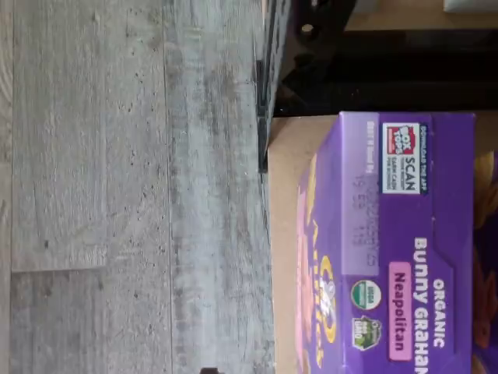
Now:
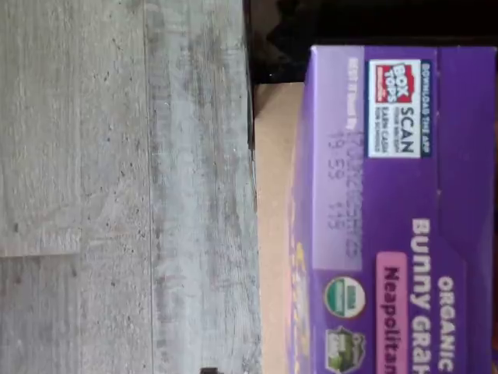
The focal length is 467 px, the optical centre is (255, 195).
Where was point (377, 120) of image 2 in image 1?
[389, 166]
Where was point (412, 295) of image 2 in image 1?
[415, 293]
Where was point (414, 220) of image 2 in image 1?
[416, 239]
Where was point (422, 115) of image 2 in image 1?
[421, 163]
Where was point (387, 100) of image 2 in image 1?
[395, 152]
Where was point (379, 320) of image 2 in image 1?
[391, 311]
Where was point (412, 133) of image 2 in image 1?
[413, 176]
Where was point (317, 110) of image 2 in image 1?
[344, 158]
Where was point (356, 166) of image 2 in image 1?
[374, 199]
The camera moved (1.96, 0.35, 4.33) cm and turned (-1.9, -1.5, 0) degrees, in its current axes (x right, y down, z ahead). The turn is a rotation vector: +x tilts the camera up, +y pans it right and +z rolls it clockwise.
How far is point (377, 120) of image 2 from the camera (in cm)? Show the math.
Match in image 1: (389, 166)
Lens distortion: small
Corrected for the turn = (389, 166) rotated by (1.9, 1.5, 0) degrees = (403, 150)
Parallax in y = 150 - 120 = 30 px
Pixels from centre = 150 - 195 = -45 px
Depth = (focal length * move down - pixels from centre * move ahead) / parallax = (467 * 0.35 - (-45) * 4.33) / 30 = (163.45 - (-194.85)) / 30 = 358.3 / 30 = 11.9 cm
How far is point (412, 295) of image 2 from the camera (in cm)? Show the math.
Match in image 1: (415, 293)
Lens distortion: small
Corrected for the turn = (415, 293) rotated by (1.9, 1.5, 0) degrees = (428, 278)
Parallax in y = 278 - 295 = -17 px
Pixels from centre = 278 - 195 = 83 px
Depth = (focal length * move down - pixels from centre * move ahead) / parallax = (467 * 0.35 - 83 * 4.33) / (-17) = (163.45 - 359.39) / (-17) = -195.94 / (-17) = 11.5 cm
